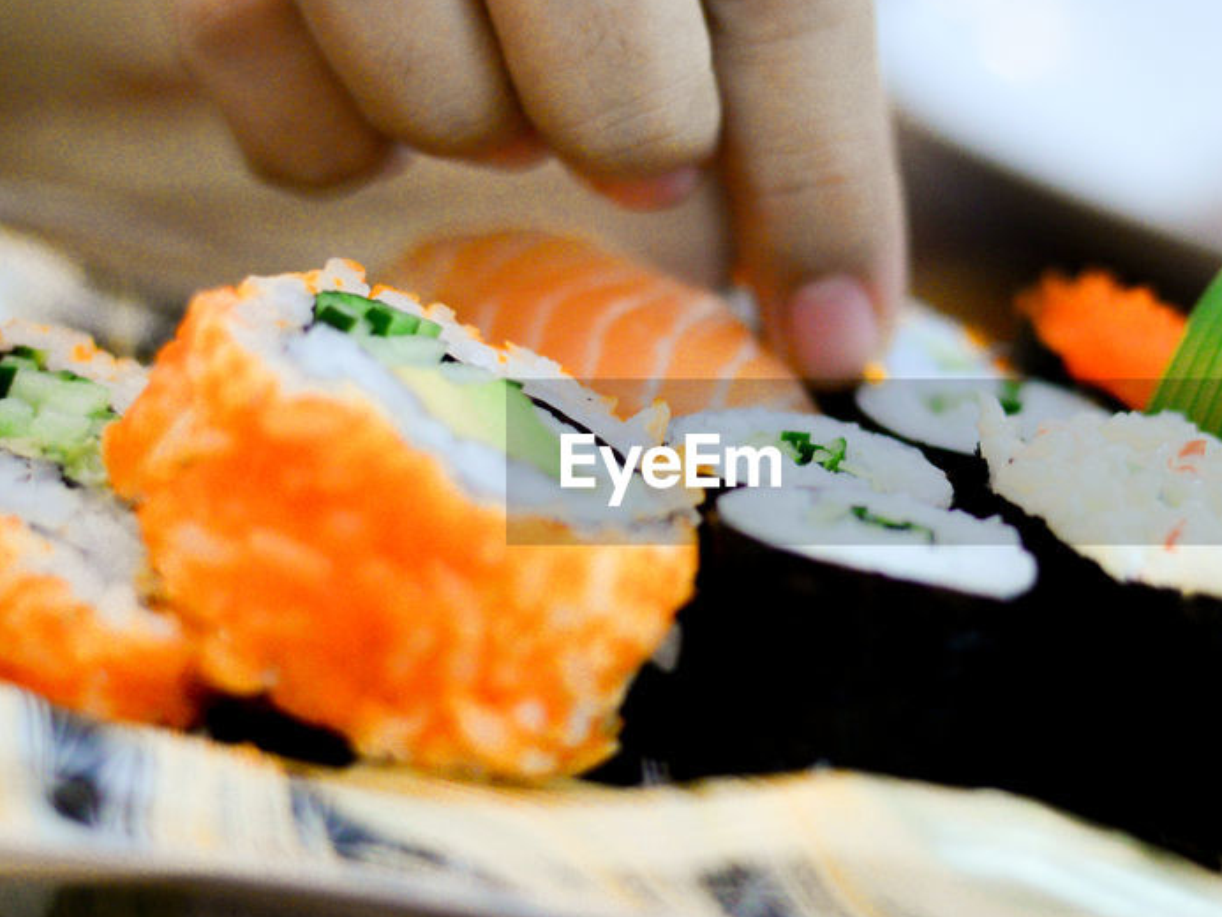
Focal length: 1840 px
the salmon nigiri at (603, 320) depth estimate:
20 centimetres
